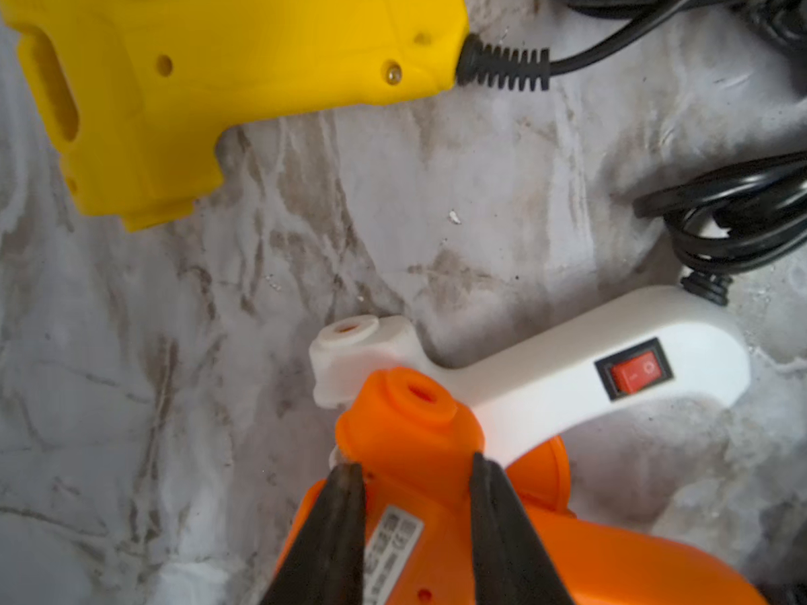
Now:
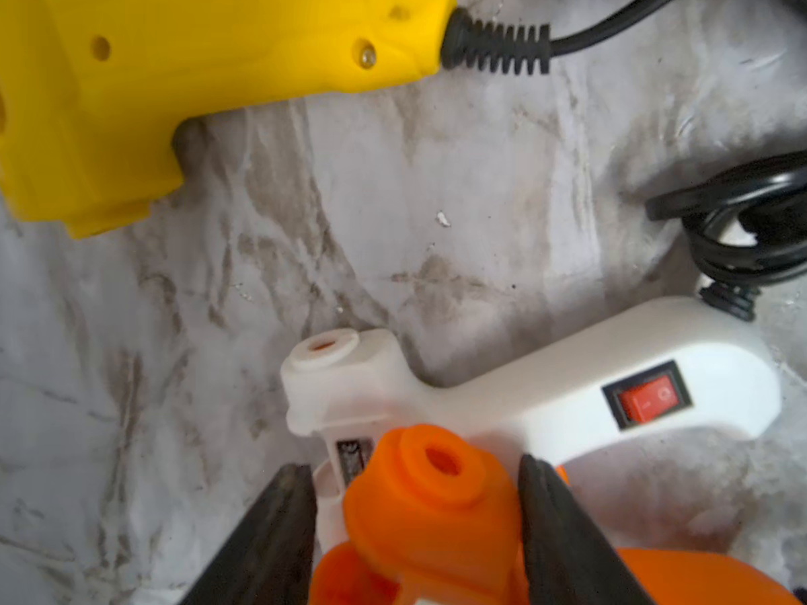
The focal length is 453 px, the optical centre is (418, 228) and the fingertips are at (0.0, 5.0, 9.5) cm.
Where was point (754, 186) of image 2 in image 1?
[724, 186]
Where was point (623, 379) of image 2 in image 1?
[613, 354]
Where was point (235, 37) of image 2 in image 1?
[280, 58]
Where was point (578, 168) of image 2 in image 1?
[573, 172]
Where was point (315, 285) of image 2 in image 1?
[339, 276]
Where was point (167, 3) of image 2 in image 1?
[223, 29]
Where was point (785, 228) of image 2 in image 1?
[752, 223]
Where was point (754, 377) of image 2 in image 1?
[728, 353]
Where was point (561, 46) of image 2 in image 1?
[559, 67]
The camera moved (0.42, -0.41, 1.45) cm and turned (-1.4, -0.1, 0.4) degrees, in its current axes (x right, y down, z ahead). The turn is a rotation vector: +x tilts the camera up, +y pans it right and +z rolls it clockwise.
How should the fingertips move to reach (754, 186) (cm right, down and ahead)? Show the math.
Match in image 1: (724, 186)
Lens distortion: small
With the camera's turn undone = (724, 186) rotated by (1.4, 0.1, -0.4) degrees = (726, 173)
Parallax in x = 726 − 754 = -28 px
Pixels from centre = 726 − 418 = 308 px
Depth = (focal length × move right − pixels from centre × move ahead) ÷ parallax = (453 × 0.42 − 308 × 1.45) ÷ (-28) = (190.26 − 446.6) ÷ (-28) = -256.34 ÷ (-28) = 9.2 cm
Right of the camera = (x − centre x) × depth ÷ focal length = (754 − 418) × 9.2 ÷ 453 = 6.8 cm
Down from the camera = (y − centre y) × depth ÷ focal length = (186 − 228) × 9.2 ÷ 453 = -0.9 cm
From the fingertips = (right, down, depth) − fingertips = (6.8, -0.9, 9.2) − (0.0, 5.0, 9.5) = (6.8, -5.9, -0.3) cm
Between the fingers? no
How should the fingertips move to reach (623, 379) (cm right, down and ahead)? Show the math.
Match in image 1: (613, 354)
Lens distortion: small
With the camera's turn undone = (613, 354) rotated by (1.4, 0.1, -0.4) degrees = (614, 341)
Parallax in y = 341 − 379 = -38 px
Pixels from centre = 341 − 228 = 113 px
Depth = (focal length × move down − pixels from centre × move ahead) ÷ parallax = (453 × (-0.41) − 113 × 1.45) ÷ (-38) = (-185.73 − 163.85) ÷ (-38) = -349.58 ÷ (-38) = 9.2 cm
Right of the camera ≈ 4.2 cm
Down from the camera ≈ 2.9 cm
From the fingertips = (right, down, depth) − fingertips = (4.2, 2.9, 9.2) − (0.0, 5.0, 9.5) = (4.2, -2.1, -0.3) cm
Between the fingers? no
